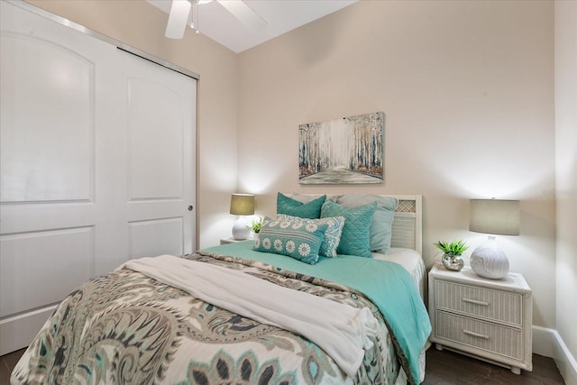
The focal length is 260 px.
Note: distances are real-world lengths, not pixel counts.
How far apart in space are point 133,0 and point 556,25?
11.1ft

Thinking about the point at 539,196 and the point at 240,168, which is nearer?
the point at 539,196

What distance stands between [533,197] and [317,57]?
2.29 meters

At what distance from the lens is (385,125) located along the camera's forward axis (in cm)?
244

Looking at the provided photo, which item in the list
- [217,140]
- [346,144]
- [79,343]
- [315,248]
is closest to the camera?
[79,343]

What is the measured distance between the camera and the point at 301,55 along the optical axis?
2967 millimetres

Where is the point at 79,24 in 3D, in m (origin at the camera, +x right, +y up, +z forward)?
(-1.69, 1.36, 2.12)

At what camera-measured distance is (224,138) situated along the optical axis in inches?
132

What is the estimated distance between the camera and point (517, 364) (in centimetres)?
160

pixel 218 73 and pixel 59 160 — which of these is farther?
pixel 218 73

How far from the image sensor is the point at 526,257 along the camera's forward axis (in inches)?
74.1

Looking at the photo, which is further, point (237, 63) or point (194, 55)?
point (237, 63)

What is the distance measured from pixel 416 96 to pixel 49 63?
2.95 meters

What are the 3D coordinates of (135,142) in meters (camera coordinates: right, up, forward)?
(-1.46, 0.48, 2.51)

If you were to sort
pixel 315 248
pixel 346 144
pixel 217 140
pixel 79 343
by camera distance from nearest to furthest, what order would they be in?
pixel 79 343 → pixel 315 248 → pixel 346 144 → pixel 217 140

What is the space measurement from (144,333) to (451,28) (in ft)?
9.38

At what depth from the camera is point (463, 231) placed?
2.08 metres

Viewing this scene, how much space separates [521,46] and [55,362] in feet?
11.0

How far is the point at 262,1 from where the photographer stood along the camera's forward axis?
2.53 m

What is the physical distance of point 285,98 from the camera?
309 centimetres

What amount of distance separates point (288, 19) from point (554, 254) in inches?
122

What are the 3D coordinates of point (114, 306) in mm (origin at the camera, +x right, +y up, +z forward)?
(-722, -470, 1086)

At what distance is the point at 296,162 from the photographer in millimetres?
3000
